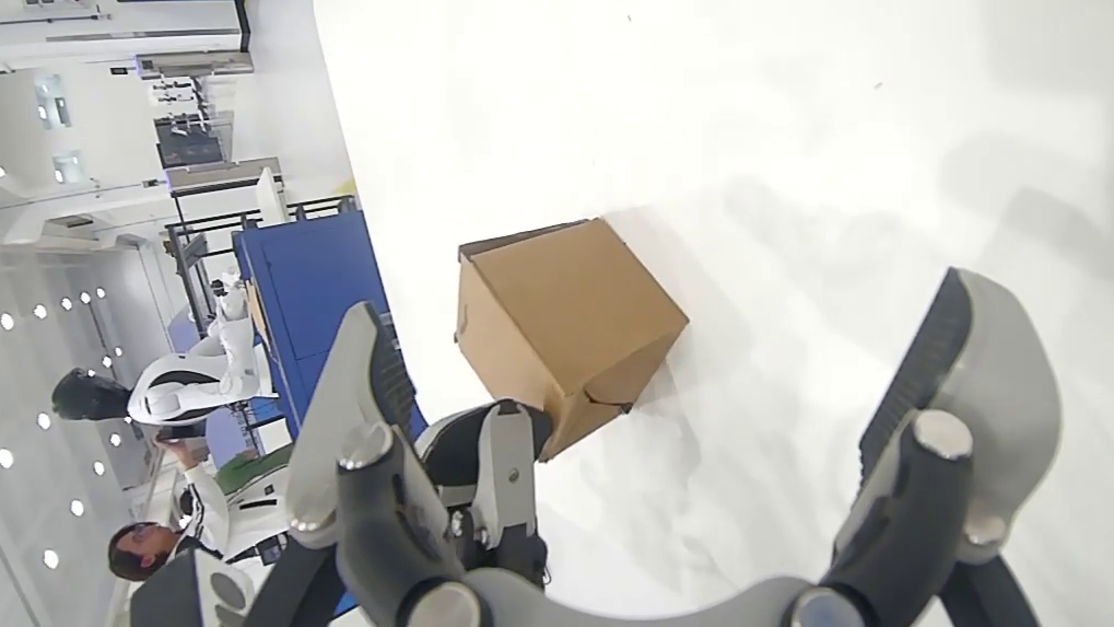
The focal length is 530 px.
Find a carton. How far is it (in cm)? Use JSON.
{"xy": [560, 331], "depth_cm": 23.5}
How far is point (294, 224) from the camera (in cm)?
115.8
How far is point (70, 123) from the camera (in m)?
4.39
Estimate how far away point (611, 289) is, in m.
0.26
